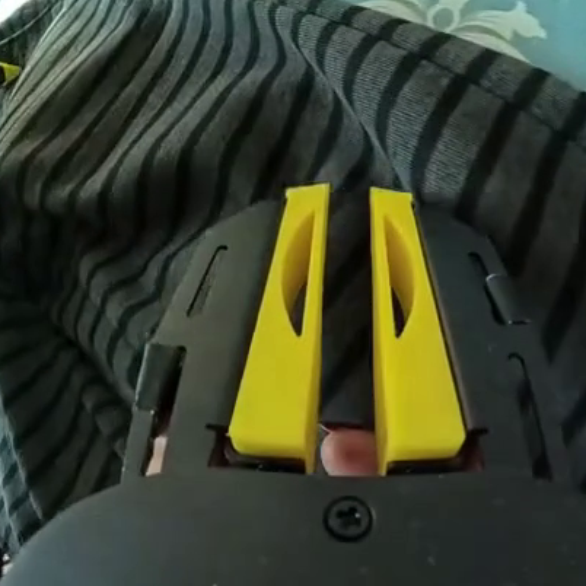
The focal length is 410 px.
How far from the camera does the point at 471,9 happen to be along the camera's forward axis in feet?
0.55

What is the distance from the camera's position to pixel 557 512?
0.153 ft

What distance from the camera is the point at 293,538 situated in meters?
0.05

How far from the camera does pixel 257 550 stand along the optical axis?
50 millimetres

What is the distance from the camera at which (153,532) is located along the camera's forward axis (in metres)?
0.05

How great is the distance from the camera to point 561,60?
0.485 feet

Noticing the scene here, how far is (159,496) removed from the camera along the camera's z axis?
55mm
